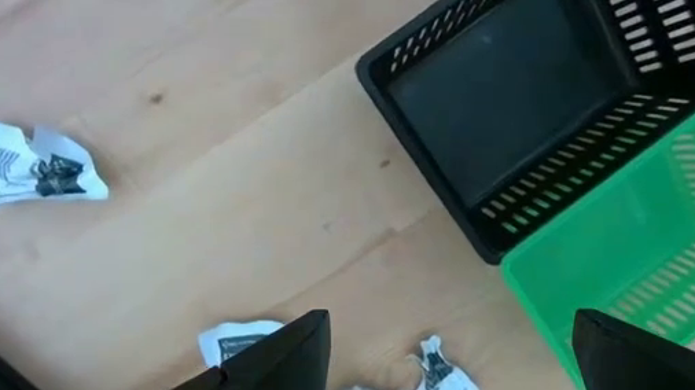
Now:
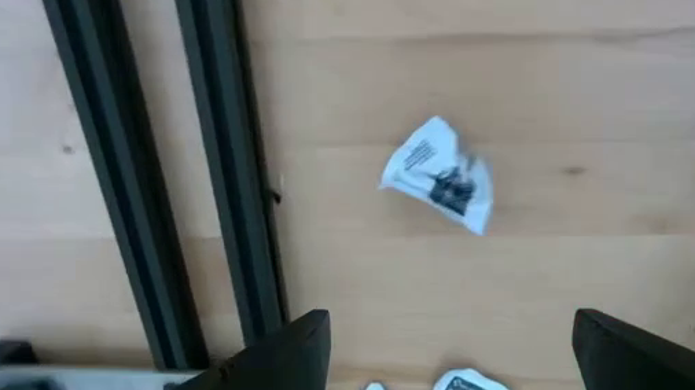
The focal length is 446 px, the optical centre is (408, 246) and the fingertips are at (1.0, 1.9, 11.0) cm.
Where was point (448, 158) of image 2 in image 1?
[29, 153]
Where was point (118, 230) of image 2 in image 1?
out of view
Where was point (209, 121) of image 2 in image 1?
out of view
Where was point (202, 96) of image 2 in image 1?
out of view
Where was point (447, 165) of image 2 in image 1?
[32, 160]
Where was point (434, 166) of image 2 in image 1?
[24, 167]
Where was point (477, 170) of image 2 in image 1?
[68, 148]
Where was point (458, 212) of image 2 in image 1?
[77, 192]
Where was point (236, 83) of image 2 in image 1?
out of view
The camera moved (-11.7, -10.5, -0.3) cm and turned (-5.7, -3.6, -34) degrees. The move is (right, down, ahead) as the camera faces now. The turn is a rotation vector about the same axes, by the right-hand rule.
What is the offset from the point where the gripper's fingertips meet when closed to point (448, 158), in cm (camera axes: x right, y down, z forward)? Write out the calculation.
Match in image 1: (29, 153)
Lens distortion: small
With the camera's turn undone = (29, 153) rotated by (5.7, 3.6, 34) degrees = (184, -78)
Disparity in x = 184 - 448 = -264 px
Pixels from centre = 184 - 408 = -224 px
Depth = (focal length * move right - pixels from centre * move ahead) / disparity = (446 * (-11.7) - (-224) * (-0.3)) / (-264) = (-5218.2 - 67.2) / (-264) = -5285.4 / (-264) = 20.0 cm
Right of the camera = (x - centre x) * depth / focal length = (448 - 408) * 20.0 / 446 = 1.8 cm
Down from the camera = (y - centre y) * depth / focal length = (158 - 246) * 20.0 / 446 = -3.9 cm
From the fingertips = (right, down, depth) - fingertips = (1.8, -3.9, 20.0) - (1.0, 1.9, 11.0) = (0.8, -5.8, 9.0) cm
Is that point where the fingertips would close? no
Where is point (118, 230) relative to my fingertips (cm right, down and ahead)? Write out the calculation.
Match in image 1: out of view, so can't triangulate
Depth ≈ 21.0 cm
Right of the camera ≈ -13.8 cm
Down from the camera ≈ -0.8 cm
From the fingertips = (right, down, depth) - fingertips = (-13.8, -0.8, 21.0) - (1.0, 1.9, 11.0) = (-14.8, -2.7, 10.0) cm
Is that point where the fingertips would close? no
